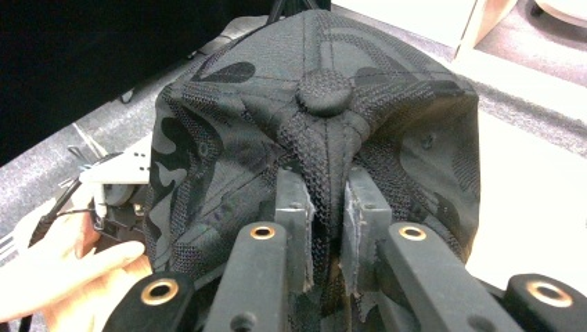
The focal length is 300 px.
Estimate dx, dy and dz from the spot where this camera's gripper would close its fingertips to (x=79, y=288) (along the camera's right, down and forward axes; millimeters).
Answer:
(-217, 113, 179)

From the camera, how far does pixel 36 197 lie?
122.7 cm

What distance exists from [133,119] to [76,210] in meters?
1.300

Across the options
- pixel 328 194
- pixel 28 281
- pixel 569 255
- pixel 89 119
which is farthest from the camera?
pixel 89 119

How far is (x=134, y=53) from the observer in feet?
4.309

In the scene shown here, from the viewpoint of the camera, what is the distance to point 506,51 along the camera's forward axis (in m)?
1.411

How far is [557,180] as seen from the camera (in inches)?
14.89

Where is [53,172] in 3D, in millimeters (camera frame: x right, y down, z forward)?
(-1042, 28, 1297)

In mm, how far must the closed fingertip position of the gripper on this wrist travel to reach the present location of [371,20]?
1715

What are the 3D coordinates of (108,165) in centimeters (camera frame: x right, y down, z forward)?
(-17.0, 0.0, 27.6)

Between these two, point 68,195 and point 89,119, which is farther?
point 89,119

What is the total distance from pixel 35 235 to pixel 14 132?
1191mm

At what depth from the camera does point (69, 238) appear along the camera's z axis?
292mm

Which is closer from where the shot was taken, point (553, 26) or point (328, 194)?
point (328, 194)

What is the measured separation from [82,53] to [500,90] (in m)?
1.706

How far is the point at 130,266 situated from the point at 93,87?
1.225 meters

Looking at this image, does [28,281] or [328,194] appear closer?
[328,194]

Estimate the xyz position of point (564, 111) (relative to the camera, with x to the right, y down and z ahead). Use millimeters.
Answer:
(1063, -213, 1171)

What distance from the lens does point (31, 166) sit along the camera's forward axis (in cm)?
132.7

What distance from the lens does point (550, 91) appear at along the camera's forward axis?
123.4cm

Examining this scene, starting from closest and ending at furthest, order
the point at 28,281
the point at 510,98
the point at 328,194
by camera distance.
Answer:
the point at 328,194, the point at 28,281, the point at 510,98

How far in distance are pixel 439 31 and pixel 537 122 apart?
1.858 ft

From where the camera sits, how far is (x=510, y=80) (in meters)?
1.298

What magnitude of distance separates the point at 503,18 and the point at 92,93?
2031 millimetres

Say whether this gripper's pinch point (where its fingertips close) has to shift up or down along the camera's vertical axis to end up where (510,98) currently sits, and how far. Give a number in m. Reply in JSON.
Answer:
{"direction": "up", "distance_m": 0.284}

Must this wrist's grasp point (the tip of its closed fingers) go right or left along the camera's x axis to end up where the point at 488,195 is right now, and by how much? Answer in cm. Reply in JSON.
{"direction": "right", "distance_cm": 23.7}

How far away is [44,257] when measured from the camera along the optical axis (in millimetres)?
285
